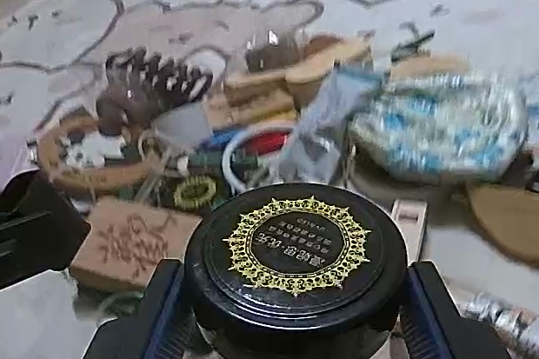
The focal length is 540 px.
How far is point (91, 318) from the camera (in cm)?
29.1
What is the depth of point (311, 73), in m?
0.444
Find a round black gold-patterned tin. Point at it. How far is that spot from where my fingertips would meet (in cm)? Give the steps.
Where the fingertips would meet: at (302, 286), depth ≈ 12.9 cm
Round black gold-patterned tin: at (295, 275), depth ≈ 10.6 cm
Ahead = object depth − fingertip depth = 10.6 − 12.9 = -2.3 cm
Right of the fingertips ≈ -0.2 cm
Down from the fingertips ≈ -0.9 cm
Distance = √(ahead² + right² + down²) = √((-2.3)² + (-0.2)² + (-0.9)²) = 2.5 cm
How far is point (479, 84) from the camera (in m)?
0.330
